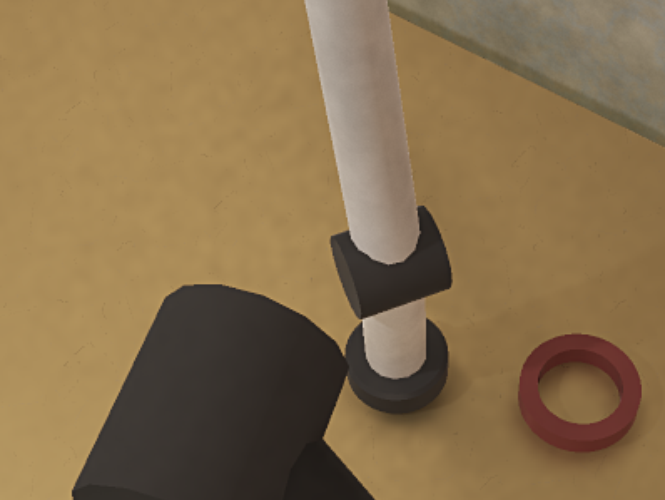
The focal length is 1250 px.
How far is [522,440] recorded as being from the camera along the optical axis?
1129 millimetres

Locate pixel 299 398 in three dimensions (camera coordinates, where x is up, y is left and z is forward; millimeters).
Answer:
(-68, 15, 568)

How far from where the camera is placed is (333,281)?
1239 mm

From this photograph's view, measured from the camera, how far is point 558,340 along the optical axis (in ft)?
3.794

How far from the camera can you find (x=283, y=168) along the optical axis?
1.324 m

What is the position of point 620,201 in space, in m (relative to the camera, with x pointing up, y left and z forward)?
(0.049, -0.292, 1.268)

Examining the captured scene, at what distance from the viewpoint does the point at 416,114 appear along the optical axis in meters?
1.351

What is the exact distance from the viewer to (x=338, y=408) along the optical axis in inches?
45.69

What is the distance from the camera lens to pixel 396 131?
0.913m

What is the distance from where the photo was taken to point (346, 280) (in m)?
1.018

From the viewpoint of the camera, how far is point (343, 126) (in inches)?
35.56

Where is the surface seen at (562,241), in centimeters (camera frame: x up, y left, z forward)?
(0.8, -22.9, 124.6)
